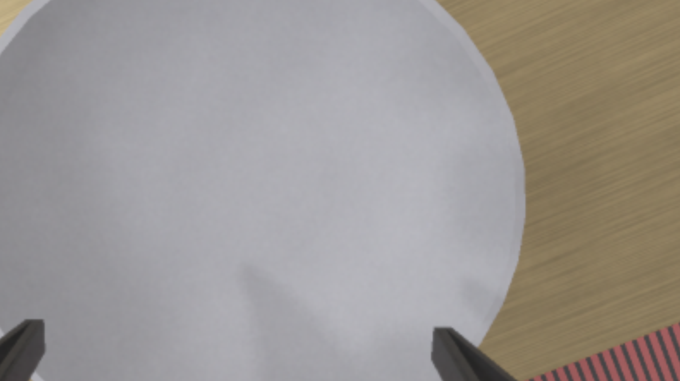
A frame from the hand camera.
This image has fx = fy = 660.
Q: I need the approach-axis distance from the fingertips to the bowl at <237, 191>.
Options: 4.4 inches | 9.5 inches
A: 4.4 inches
